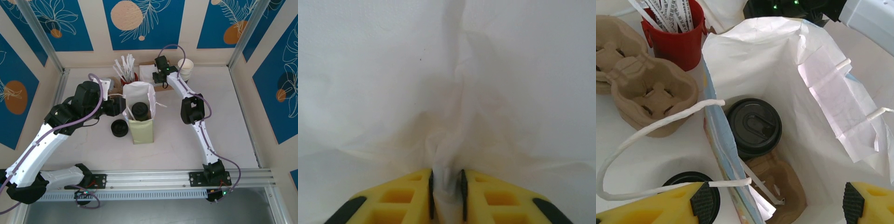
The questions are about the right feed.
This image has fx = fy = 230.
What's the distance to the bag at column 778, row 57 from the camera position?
Roughly 0.306m.
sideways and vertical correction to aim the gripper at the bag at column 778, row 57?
Right 0.004m, up 0.002m.
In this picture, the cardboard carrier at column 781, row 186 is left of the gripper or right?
Right.
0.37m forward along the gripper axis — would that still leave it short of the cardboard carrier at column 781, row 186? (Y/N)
N.
